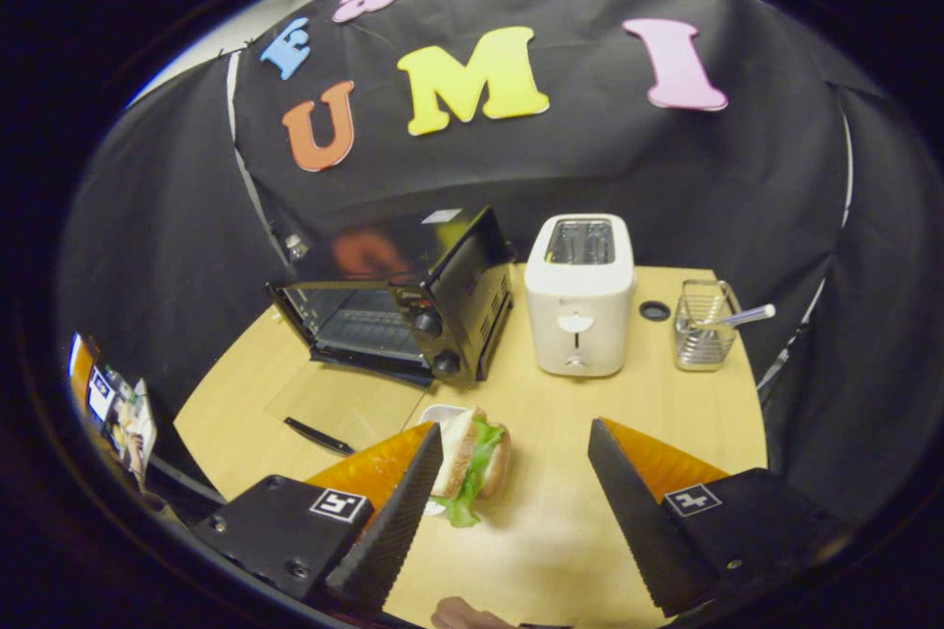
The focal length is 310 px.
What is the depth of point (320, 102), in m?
0.559
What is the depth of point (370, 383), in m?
0.452
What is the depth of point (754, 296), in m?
0.658
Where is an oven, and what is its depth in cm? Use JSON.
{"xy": [422, 291], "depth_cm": 30.7}
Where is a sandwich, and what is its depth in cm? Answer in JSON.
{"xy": [474, 462], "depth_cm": 22.1}
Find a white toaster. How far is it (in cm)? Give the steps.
Pixel: (578, 291)
Edges: (526, 295), (632, 295)
Size in pixels = 632 − 526 = 106 px
Actual size ≈ 11.8 cm
Depth = focal length × actual size ÷ size in pixels = 310 × 11.8 ÷ 106 = 34.5 cm
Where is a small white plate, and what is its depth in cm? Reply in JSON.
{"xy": [439, 415], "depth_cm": 34.8}
